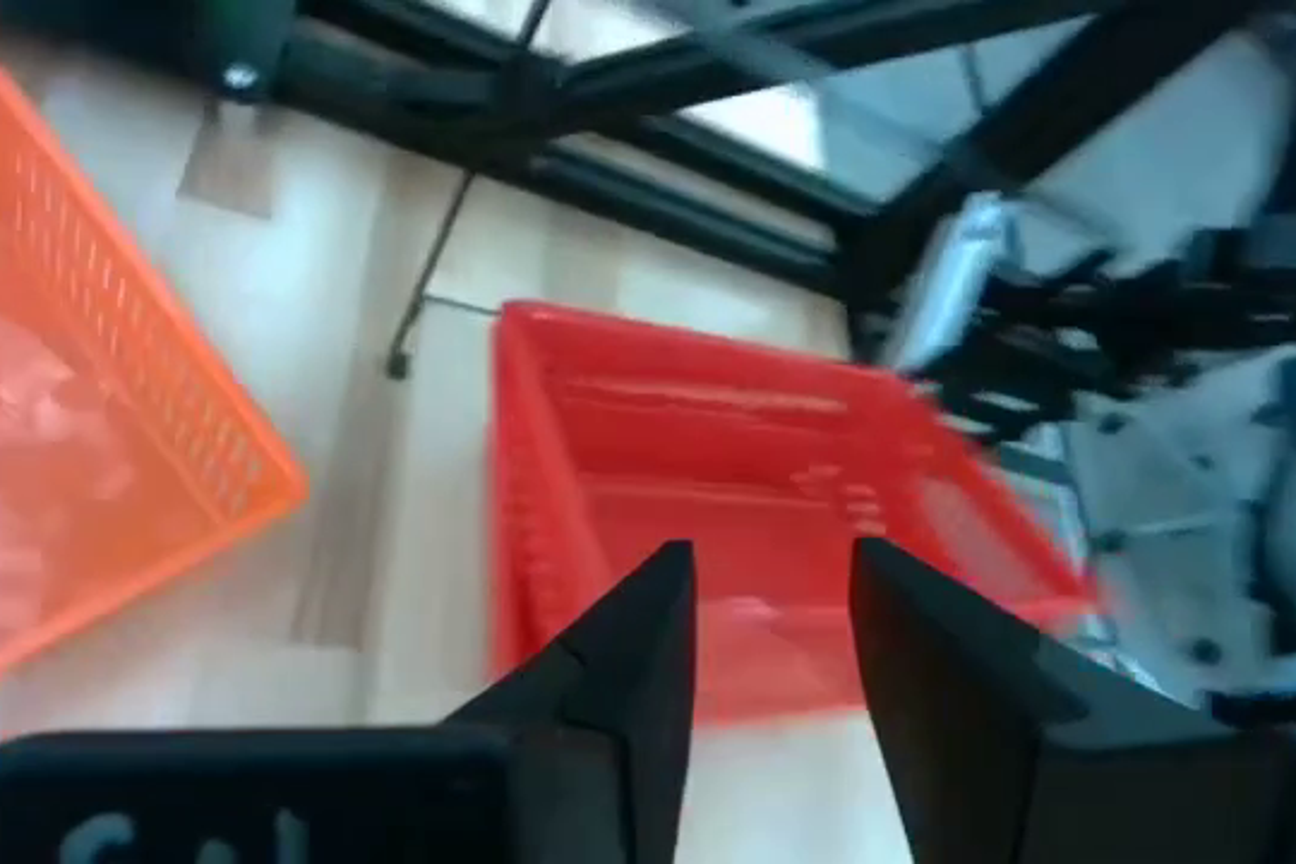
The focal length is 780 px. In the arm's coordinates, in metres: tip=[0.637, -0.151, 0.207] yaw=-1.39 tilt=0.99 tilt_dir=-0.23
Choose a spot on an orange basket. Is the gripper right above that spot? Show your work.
Orange basket: at (109, 464)
Spot straight below the gripper: (427, 755)
Offset right in the image: about -0.112 m
Offset up in the image: about 0.075 m
Image right, in the arm's axes = (cos(yaw), sin(yaw)) = (cos(-1.39), sin(-1.39)) = (0.180, -0.984)
Image up, in the arm's axes = (-sin(yaw), cos(yaw)) = (0.984, 0.180)
Move = offset right * image right + offset up * image up = -0.112 * (0.180, -0.984) + 0.075 * (0.984, 0.180) = (0.054, 0.124) m
Target = tip + move = (0.637, -0.151) + (0.054, 0.124) = (0.691, -0.027) m
Length of the move = sqrt(0.054^2 + 0.124^2) = 0.135 m
Lined up (within 0.02 m)? 0.135 >= 0.02, so no
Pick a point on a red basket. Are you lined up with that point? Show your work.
Red basket: at (675, 433)
Spot straight below the gripper: (427, 755)
Offset right in the image: about 0.052 m
Offset up in the image: about 0.102 m
Image right, in the arm's axes = (cos(yaw), sin(yaw)) = (cos(-1.39), sin(-1.39)) = (0.180, -0.984)
Image up, in the arm's axes = (-sin(yaw), cos(yaw)) = (0.984, 0.180)
Move = offset right * image right + offset up * image up = 0.052 * (0.180, -0.984) + 0.102 * (0.984, 0.180) = (0.110, -0.033) m
Target = tip + move = (0.637, -0.151) + (0.110, -0.033) = (0.747, -0.184) m
Length of the move = sqrt(0.110^2 + (-0.033)^2) = 0.115 m
Lined up (within 0.02 m)? 0.115 >= 0.02, so no
